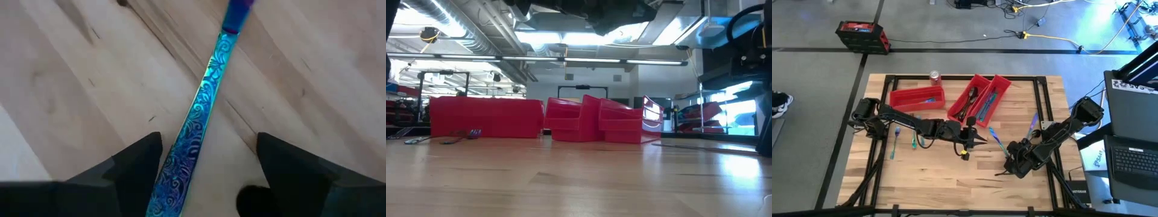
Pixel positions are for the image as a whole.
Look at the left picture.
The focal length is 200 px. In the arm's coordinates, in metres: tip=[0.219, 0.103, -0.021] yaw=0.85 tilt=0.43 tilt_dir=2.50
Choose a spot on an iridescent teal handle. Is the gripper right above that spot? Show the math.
Iridescent teal handle: at (193, 126)
Where the gripper would land: (211, 140)
Error right in the picture ≈ -0.010 m
Error up in the picture ≈ 0.008 m
Picture right, in the arm's axes = (cos(yaw), sin(yaw)) = (cos(0.85), sin(0.85)) = (0.660, 0.751)
Picture up, in the arm's axes = (-sin(yaw), cos(yaw)) = (-0.751, 0.660)
Move = error right × picture right + error up × picture up = -0.010 × (0.660, 0.751) + 0.008 × (-0.751, 0.660) = (-0.013, -0.002) m
New position = tip + move = (0.219, 0.103) + (-0.013, -0.002) = (0.206, 0.101) m
Length of the move = √((-0.013)² + (-0.002)²) = 0.013 m
Lined up (within 0.02 m)? 0.013 < 0.02, so yes
